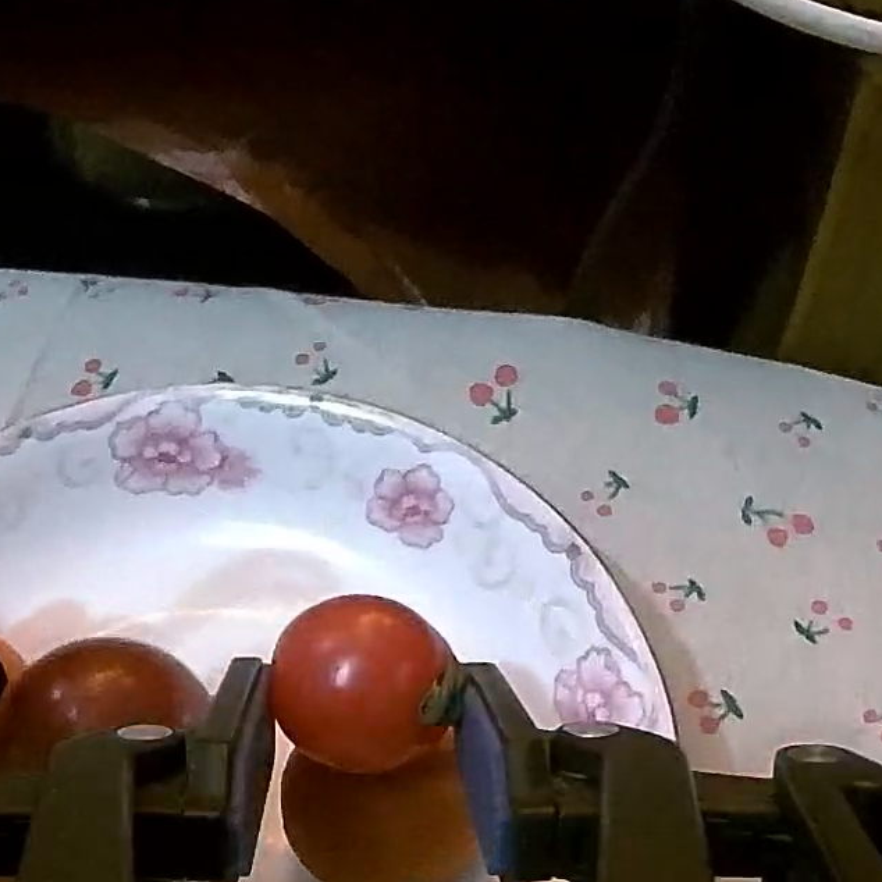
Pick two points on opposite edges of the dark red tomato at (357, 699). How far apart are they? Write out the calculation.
Real size ≈ 2.4 cm
Edges: (349, 771), (369, 596)
Apparent size = √((369 − 349)² + (771 − 596)²) = 176 px
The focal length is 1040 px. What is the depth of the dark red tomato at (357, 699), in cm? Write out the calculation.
Distance from the camera = focal length × real size ÷ apparent size = 1040 × 2.4 ÷ 176 = 14.2 cm
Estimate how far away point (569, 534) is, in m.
0.194
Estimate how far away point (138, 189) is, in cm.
39.4
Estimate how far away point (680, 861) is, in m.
0.072
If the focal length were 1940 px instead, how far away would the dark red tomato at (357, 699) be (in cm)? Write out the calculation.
Distance from the camera = focal length × real size ÷ apparent size = 1940 × 2.4 ÷ 176 = 26.5 cm
